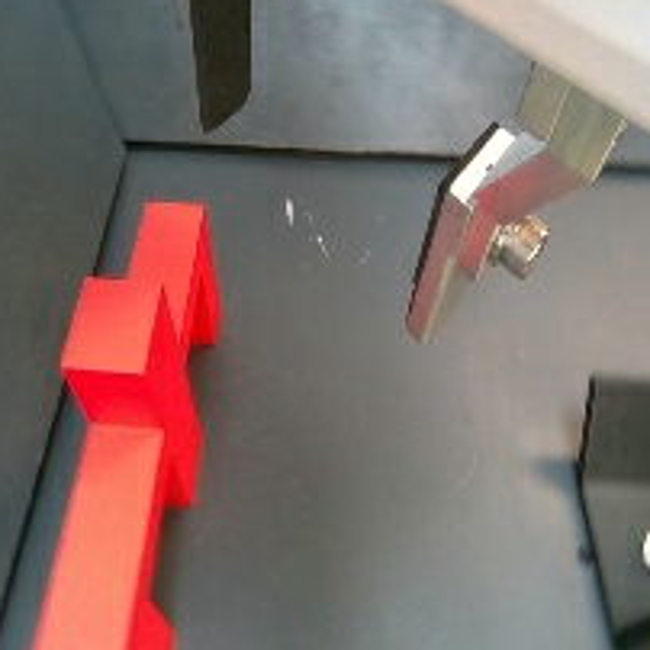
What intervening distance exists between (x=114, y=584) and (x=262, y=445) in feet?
0.346

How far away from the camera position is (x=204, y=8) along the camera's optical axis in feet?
0.477

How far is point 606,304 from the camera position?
0.316m

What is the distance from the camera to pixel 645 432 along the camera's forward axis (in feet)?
0.837

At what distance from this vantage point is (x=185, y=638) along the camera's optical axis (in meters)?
0.224

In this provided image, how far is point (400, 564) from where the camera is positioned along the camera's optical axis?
0.244 meters

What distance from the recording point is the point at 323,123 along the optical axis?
35.2 cm

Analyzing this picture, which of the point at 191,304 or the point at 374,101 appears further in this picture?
the point at 374,101

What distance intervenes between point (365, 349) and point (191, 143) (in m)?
0.174

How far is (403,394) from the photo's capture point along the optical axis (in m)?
0.283

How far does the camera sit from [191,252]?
0.764ft

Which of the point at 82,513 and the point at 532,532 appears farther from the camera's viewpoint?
the point at 532,532

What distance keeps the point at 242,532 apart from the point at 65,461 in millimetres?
98

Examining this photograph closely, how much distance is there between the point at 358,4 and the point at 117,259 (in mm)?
206

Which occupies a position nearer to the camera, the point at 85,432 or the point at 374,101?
the point at 85,432

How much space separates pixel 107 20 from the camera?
33.8cm

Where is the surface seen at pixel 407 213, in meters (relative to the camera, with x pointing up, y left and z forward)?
(0.056, -0.054, 0.341)

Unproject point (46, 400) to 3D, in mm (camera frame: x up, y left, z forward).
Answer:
(-30, 147, 255)

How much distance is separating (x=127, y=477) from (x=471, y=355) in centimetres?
19.5

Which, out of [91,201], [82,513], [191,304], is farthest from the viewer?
[91,201]

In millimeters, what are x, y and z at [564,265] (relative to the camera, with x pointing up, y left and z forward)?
(29, -150, 328)

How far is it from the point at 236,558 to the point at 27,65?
0.842 ft

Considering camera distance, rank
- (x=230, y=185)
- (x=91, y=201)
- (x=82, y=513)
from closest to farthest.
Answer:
1. (x=82, y=513)
2. (x=91, y=201)
3. (x=230, y=185)
